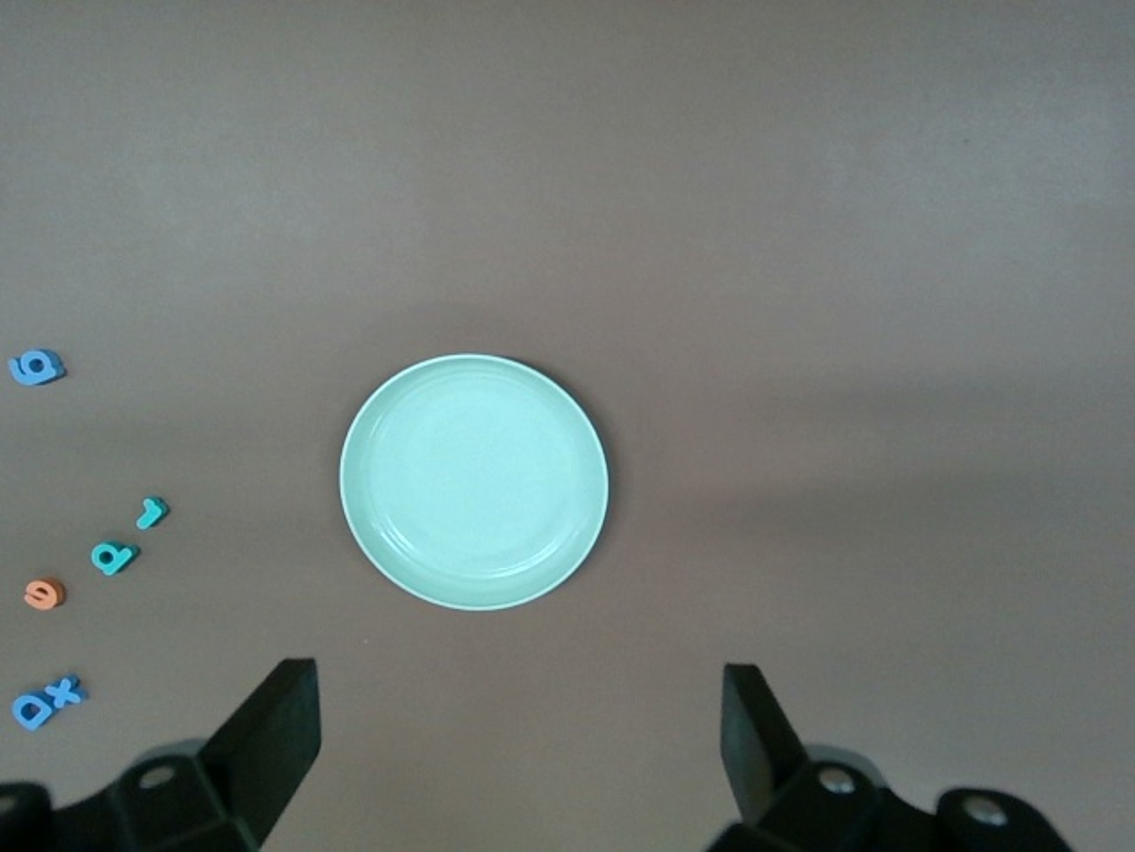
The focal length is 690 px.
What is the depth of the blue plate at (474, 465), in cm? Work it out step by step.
True size: about 19.8 cm
Edges: (341, 482), (607, 482)
Size in the image = 607 - 341 = 266 px
Distance = focal length * true size / size in the image = 690 * 19.8 / 266 = 51.4 cm
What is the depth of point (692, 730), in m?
0.578
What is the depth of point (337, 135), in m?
0.477
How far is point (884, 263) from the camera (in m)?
0.488
